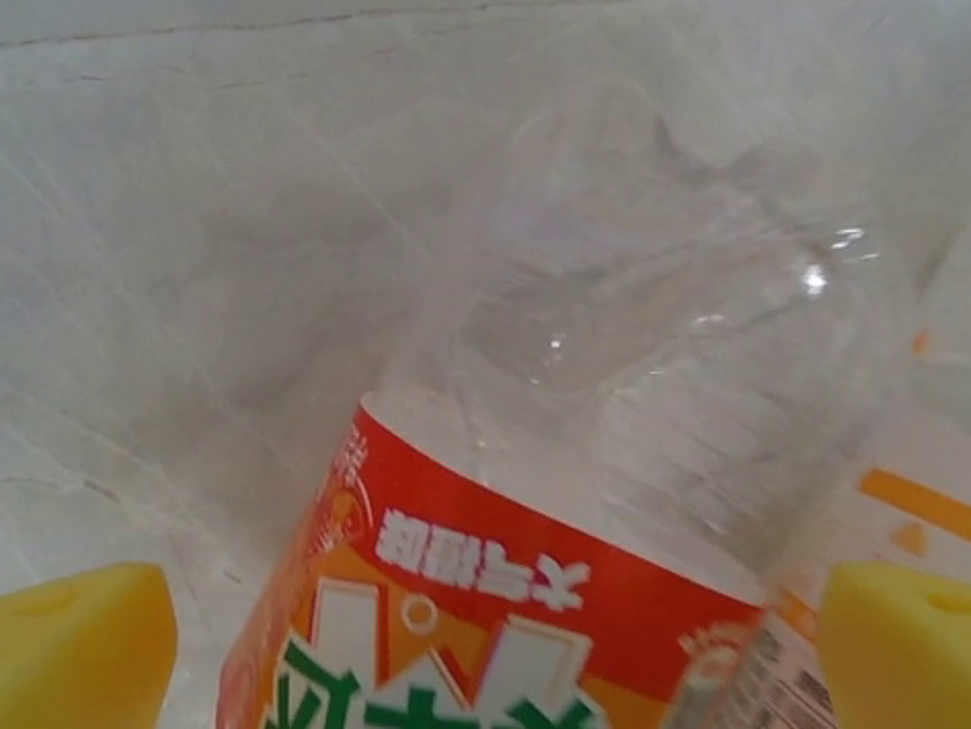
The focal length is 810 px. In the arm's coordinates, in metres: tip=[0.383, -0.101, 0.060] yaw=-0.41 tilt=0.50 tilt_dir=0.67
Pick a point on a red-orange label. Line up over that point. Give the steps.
Red-orange label: at (524, 627)
Where the gripper would land: (496, 605)
Gap right in the picture ≈ -0.002 m
Gap up in the picture ≈ 0.006 m (measured parallel to the ground, though from here the point appears below the landing spot)
Picture right, in the arm's axes = (cos(yaw), sin(yaw)) = (cos(-0.41), sin(-0.41)) = (0.917, -0.399)
Picture up, in the arm's axes = (-sin(yaw), cos(yaw)) = (0.399, 0.917)
Move = gap right * picture right + gap up * picture up = -0.002 * (0.917, -0.399) + 0.006 * (0.399, 0.917) = (0.001, 0.006) m
Goal = tip + move = (0.383, -0.101) + (0.001, 0.006) = (0.384, -0.095) m
Length of the move = sqrt(0.001^2 + 0.006^2) = 0.006 m
Lined up before moving (within 0.02 m)? 0.006 < 0.02, so yes
